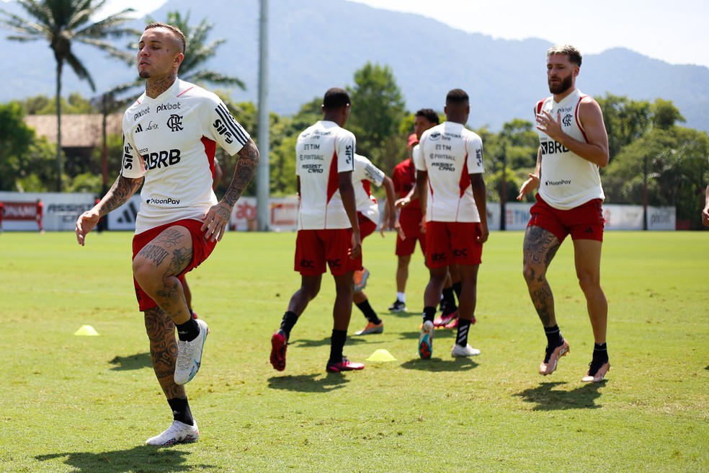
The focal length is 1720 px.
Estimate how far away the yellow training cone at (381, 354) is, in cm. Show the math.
Edges: (366, 359), (396, 359)
True span ≈ 26.6 cm
Span in the image = 396 - 366 = 30 px
Depth = focal length * true span / span in the image = 1720 * 26.6 / 30 = 1525.1 cm
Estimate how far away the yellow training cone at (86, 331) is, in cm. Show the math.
Edges: (74, 333), (99, 333)
True span ≈ 25.9 cm
Span in the image = 99 - 74 = 25 px
Depth = focal length * true span / span in the image = 1720 * 25.9 / 25 = 1781.9 cm
